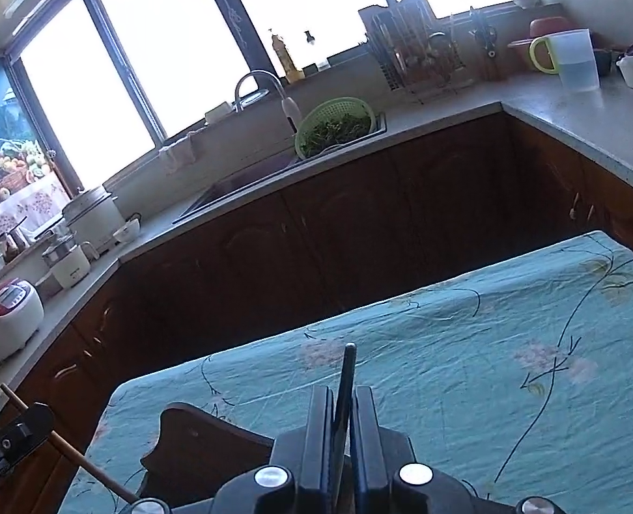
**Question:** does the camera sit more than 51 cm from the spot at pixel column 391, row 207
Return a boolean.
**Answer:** True

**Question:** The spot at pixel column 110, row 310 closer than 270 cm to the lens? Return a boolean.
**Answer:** True

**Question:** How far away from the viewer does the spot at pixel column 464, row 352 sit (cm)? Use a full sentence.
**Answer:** Relative to the camera, the spot at pixel column 464, row 352 sits at a depth of 36.4 cm.

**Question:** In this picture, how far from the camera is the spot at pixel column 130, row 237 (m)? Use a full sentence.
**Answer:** From the lens, the spot at pixel column 130, row 237 is about 1.596 m away.

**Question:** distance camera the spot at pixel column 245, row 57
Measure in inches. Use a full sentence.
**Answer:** From where the picture was taken, the spot at pixel column 245, row 57 is about 67.3 in away.

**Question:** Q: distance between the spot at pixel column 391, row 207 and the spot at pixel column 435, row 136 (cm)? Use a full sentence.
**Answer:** The segment joining the spot at pixel column 391, row 207 and the spot at pixel column 435, row 136 has a length of 26.2 cm.

